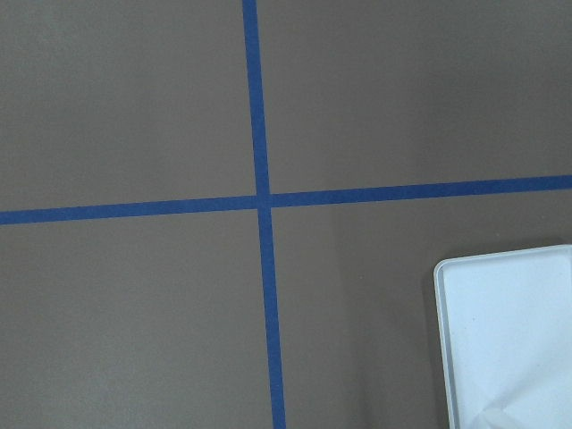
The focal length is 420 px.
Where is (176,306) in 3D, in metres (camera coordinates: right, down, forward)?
(-0.084, 0.068, 0.316)

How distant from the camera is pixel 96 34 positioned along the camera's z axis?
304 mm

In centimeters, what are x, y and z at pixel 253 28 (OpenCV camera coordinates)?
(-2.4, -13.5, 29.7)

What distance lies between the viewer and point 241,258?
0.311m

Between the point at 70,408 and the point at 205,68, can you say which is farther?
the point at 70,408

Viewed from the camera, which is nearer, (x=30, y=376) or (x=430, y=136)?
(x=430, y=136)

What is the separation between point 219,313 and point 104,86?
0.621ft

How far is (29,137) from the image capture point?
313 millimetres

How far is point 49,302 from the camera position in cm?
32.2

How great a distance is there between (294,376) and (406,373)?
83 mm

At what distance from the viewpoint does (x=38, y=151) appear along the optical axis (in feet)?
1.029

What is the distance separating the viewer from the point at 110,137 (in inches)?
12.18

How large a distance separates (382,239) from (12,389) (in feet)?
1.032

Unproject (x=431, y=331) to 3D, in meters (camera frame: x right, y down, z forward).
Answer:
(0.107, 0.084, 0.306)

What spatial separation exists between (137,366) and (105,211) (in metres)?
0.122

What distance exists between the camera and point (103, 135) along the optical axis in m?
0.310

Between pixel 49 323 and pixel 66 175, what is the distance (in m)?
0.117

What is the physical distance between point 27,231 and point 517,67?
38.0 cm

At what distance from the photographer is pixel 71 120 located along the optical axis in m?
0.310

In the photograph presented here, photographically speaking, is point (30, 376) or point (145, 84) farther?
point (30, 376)

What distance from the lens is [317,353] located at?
313 millimetres
